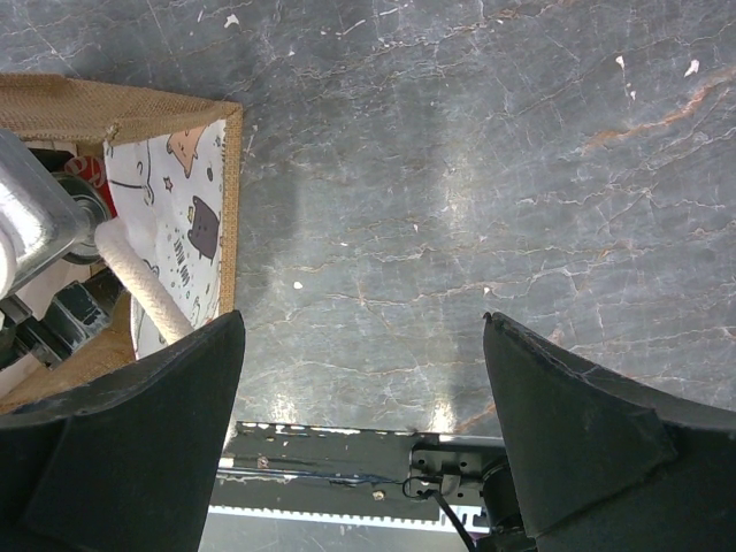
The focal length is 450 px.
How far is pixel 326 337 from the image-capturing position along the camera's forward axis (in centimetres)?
40.0

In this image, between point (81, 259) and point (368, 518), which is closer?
point (81, 259)

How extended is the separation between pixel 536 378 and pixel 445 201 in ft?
0.84

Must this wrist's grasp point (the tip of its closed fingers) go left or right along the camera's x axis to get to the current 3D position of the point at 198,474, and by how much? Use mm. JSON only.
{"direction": "left", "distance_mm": 39}

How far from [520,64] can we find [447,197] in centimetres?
10.2

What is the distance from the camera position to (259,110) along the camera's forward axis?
1.087ft

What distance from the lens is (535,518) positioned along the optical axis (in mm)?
106

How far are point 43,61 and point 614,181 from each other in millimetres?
433

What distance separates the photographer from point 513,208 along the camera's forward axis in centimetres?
34.3

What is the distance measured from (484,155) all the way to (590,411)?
27.9 centimetres

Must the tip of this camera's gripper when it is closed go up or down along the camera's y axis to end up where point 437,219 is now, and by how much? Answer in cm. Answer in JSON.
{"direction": "up", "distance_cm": 6.2}

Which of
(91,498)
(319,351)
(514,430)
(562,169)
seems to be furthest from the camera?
(319,351)

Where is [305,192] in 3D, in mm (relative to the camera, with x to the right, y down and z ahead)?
(-49, -66, 352)

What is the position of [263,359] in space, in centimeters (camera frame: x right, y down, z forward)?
(-9.6, 7.5, 41.4)

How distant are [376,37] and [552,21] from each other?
117 mm

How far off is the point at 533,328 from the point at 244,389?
0.887 feet

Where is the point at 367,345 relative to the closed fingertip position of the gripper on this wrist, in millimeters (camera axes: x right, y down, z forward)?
(2, 43, 250)

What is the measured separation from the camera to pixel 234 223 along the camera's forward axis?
14.13 inches

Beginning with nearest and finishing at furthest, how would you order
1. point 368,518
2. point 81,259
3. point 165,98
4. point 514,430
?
1. point 514,430
2. point 81,259
3. point 165,98
4. point 368,518

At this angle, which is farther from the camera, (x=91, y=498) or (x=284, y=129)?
(x=284, y=129)

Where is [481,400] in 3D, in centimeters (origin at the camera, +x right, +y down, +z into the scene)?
(10.4, 11.3, 41.1)

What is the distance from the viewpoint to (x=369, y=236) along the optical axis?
361mm

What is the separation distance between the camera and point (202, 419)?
0.365 ft

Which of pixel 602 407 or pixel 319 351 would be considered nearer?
pixel 602 407

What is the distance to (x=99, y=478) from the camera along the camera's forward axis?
69 mm

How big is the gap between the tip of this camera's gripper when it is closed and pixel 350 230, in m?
0.22

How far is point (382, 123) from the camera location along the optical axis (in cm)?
32.7
